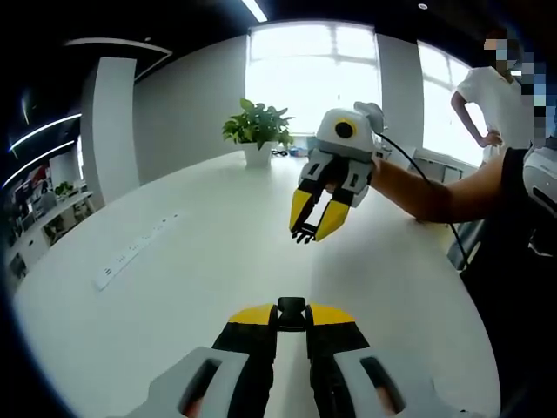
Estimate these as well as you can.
the spot at pixel x=156, y=119 z distance from camera	2.0 m
more distant of the spot at pixel x=189, y=123 / the spot at pixel x=304, y=152	the spot at pixel x=189, y=123
est. distance the spot at pixel x=304, y=152 to the spot at pixel x=156, y=119	2.5 m
camera depth of the spot at pixel x=371, y=236	0.3 m
the spot at pixel x=302, y=221 distance from lens	0.2 m
3D dist the spot at pixel x=371, y=236 to the spot at pixel x=177, y=104	2.9 m
distant one of the spot at pixel x=189, y=184, the spot at pixel x=177, y=104	the spot at pixel x=177, y=104
